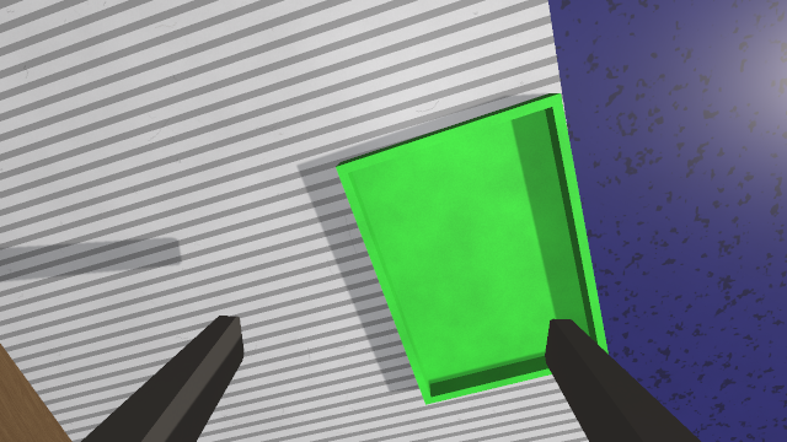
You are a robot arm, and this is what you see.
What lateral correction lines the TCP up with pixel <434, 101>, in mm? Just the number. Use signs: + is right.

20

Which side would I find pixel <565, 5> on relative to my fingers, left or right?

right

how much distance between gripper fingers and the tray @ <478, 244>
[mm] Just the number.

114

